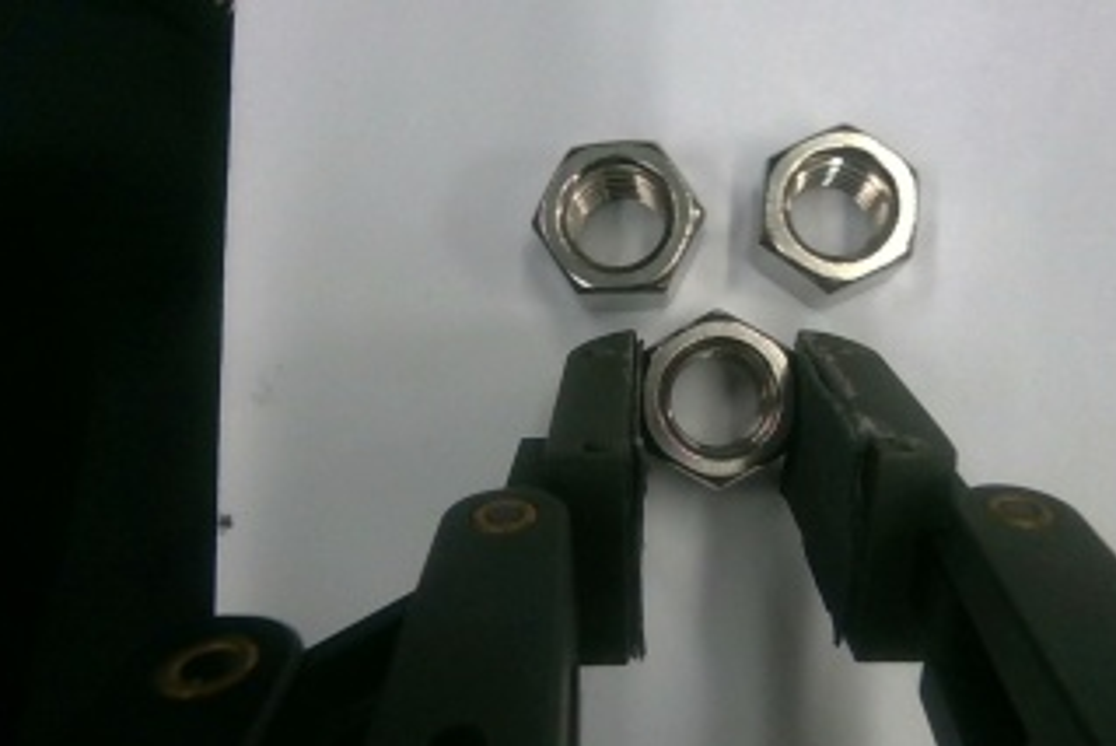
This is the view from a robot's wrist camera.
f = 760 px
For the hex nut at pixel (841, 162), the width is 20 mm.
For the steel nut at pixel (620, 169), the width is 21 mm.
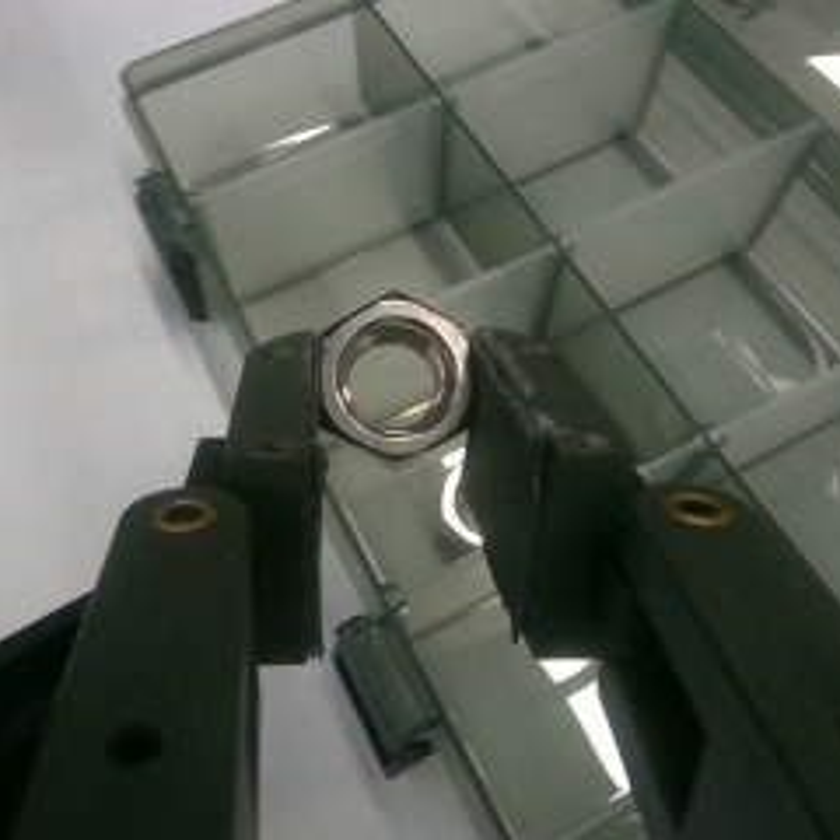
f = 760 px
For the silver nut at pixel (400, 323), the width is 17 mm.
